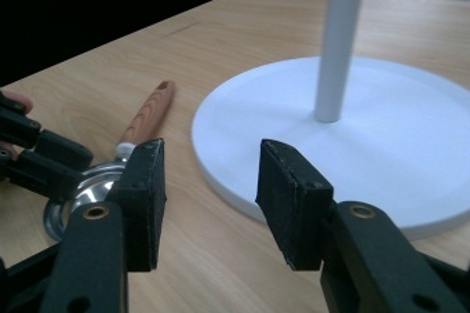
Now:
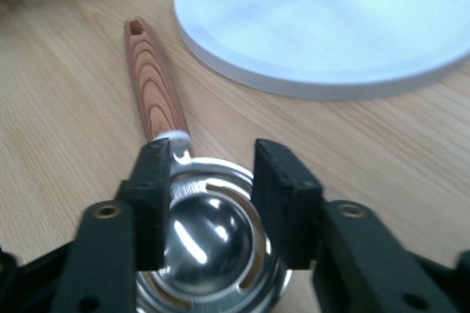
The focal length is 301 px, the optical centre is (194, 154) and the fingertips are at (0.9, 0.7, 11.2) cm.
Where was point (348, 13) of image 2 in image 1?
[361, 148]
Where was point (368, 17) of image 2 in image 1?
[382, 152]
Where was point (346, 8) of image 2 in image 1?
[358, 144]
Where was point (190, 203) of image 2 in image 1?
out of view
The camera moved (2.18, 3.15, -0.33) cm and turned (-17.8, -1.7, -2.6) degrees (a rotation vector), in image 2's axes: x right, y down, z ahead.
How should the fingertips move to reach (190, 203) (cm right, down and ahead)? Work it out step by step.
Match in image 1: out of view, so can't triangulate
Depth ≈ 10.9 cm
Right of the camera = (x - centre x) * depth / focal length = (190 - 194) * 10.9 / 301 = -0.1 cm
Down from the camera = (y - centre y) * depth / focal length = (203 - 154) * 10.9 / 301 = 1.8 cm
From the fingertips = (right, down, depth) - fingertips = (-0.1, 1.8, 10.9) - (0.9, 0.7, 11.2) = (-1.0, 1.1, -0.3) cm
If I closed now, would that point be between the fingertips? yes
